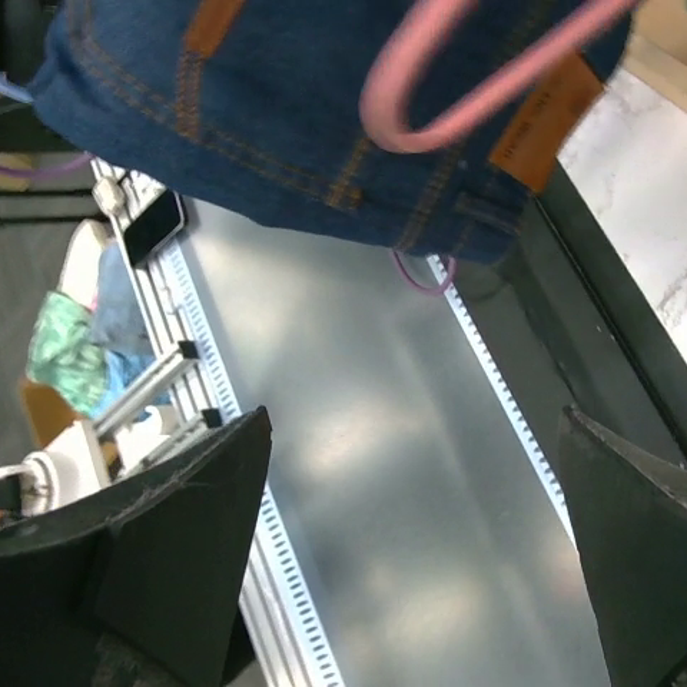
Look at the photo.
- How distant is the denim at (251, 129) from the gripper fingertips?
- The denim at (251, 129) sits 13.3 cm from the gripper's fingertips.
